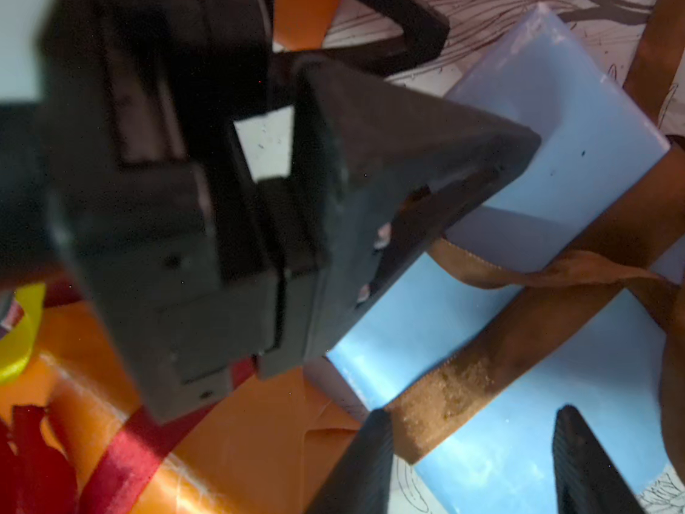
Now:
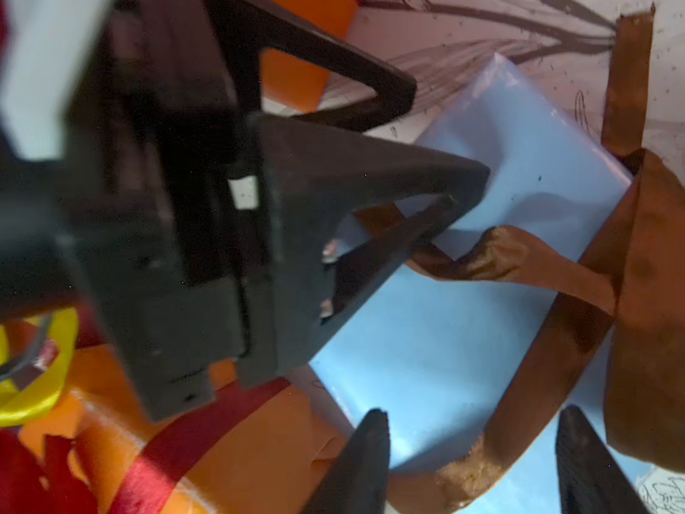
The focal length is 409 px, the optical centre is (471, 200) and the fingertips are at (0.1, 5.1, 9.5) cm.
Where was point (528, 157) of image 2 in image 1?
[575, 128]
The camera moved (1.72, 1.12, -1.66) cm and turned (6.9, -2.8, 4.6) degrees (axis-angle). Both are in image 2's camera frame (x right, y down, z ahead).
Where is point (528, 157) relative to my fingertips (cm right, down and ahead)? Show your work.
Match in image 1: (575, 128)
Lens distortion: small
Without the rotation = (575, 128) rotated by (-6.9, 2.8, -4.6) degrees = (591, 168)
Shift in x = 591 - 528 = 63 px
Pixels from centre = 591 - 471 = 120 px
Depth = (focal length × move right - pixels from centre × move ahead) / shift = (409 × 1.72 - 120 × (-1.66)) / 63 = (703.48 - (-199.2)) / 63 = 902.68 / 63 = 14.3 cm
Right of the camera = (x - centre x) × depth / focal length = (528 - 471) × 14.3 / 409 = 2.0 cm
Down from the camera = (y - centre y) × depth / focal length = (157 - 200) × 14.3 / 409 = -1.5 cm
From the fingertips = (right, down, depth) - fingertips = (2.0, -1.5, 14.3) - (0.1, 5.1, 9.5) = (1.9, -6.6, 4.8) cm
Between the fingers? no
